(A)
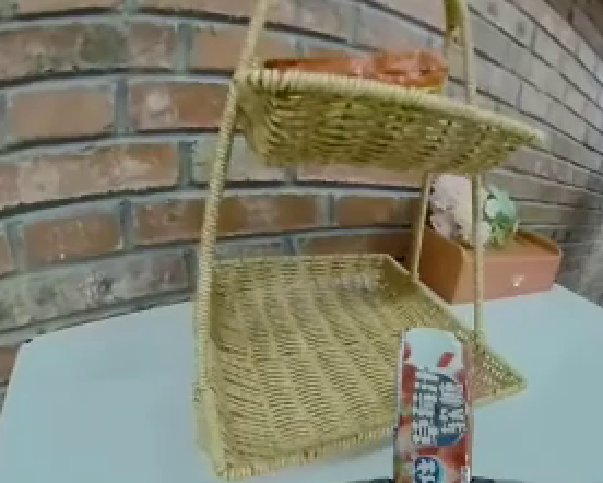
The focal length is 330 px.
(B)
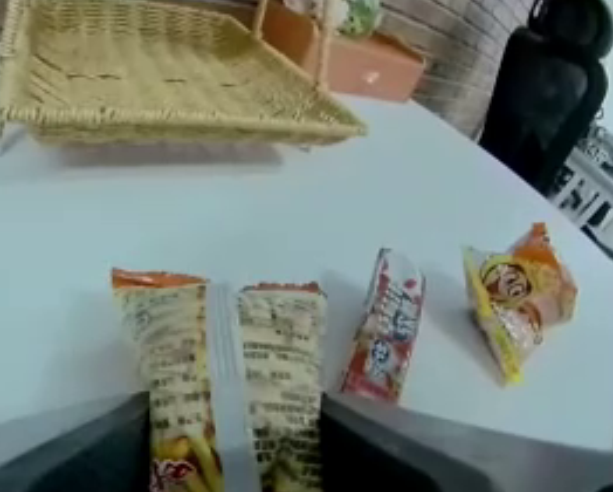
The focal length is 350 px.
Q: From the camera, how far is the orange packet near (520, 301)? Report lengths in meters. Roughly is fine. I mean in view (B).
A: The estimated depth of the orange packet near (520, 301) from the camera is 0.21 m.
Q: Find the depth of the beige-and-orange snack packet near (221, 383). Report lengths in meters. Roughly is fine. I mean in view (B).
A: The distance between the lens and the beige-and-orange snack packet near (221, 383) is 0.09 m.
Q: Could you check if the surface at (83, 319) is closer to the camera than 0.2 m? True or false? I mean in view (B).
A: true
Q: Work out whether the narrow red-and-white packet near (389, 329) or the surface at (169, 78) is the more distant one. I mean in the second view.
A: Looking at the narrow red-and-white packet near (389, 329) and the surface at (169, 78), the one further back is the surface at (169, 78).
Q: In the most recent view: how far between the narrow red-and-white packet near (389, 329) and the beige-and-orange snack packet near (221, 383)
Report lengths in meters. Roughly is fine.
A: Between the narrow red-and-white packet near (389, 329) and the beige-and-orange snack packet near (221, 383), the distance is 0.10 m.
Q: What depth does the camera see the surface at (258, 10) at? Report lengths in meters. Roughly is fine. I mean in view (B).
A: From the look of it, the surface at (258, 10) is 0.30 m from the camera.
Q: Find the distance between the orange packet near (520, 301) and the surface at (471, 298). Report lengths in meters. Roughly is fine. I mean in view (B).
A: Taking depth into account, the orange packet near (520, 301) and the surface at (471, 298) are 0.03 m apart.
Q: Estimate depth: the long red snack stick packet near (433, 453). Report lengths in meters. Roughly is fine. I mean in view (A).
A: Seen from the camera, the long red snack stick packet near (433, 453) lies at a depth of 0.08 m.
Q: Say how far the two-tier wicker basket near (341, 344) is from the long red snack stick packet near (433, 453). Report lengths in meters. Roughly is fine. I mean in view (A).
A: A string stretched from the two-tier wicker basket near (341, 344) to the long red snack stick packet near (433, 453) would measure 0.22 m.
